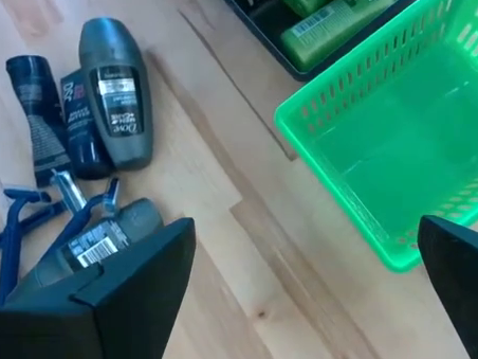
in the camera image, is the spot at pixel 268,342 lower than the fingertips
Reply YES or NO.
YES.
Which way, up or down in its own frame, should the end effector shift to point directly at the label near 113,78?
Up.
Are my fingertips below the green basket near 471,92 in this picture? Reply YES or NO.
YES.
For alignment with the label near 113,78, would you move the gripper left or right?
left
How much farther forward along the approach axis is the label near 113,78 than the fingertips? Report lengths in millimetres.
Roughly 166 millimetres.
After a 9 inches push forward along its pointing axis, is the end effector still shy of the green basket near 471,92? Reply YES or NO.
NO
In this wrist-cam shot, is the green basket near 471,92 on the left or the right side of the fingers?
right
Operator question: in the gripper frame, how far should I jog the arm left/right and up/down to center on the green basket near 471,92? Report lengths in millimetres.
118 millimetres right, 29 millimetres up.
